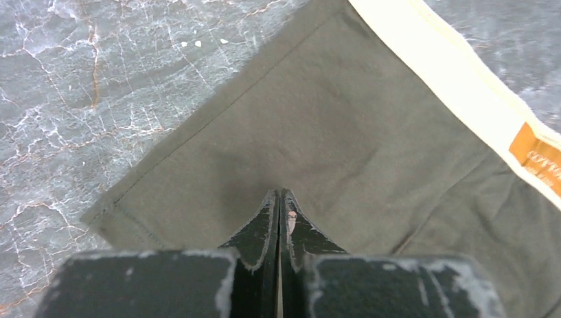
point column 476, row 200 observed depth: 6.8 inches
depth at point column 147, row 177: 6.0 inches
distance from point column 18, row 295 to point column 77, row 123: 3.5 inches
